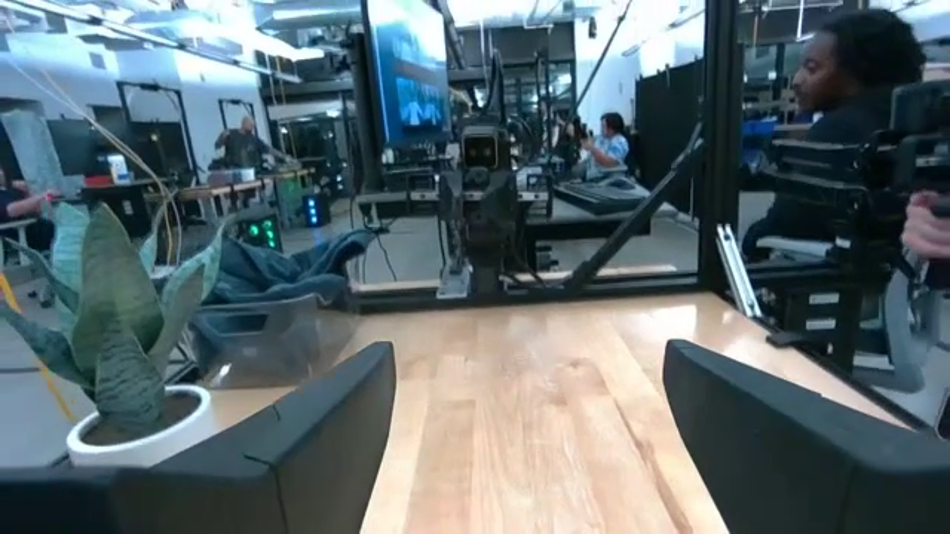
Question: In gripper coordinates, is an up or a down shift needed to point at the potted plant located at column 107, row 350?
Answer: down

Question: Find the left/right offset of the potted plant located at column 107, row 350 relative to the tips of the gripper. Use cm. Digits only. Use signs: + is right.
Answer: -26

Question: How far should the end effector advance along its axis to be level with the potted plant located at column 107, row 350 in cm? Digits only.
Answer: 19

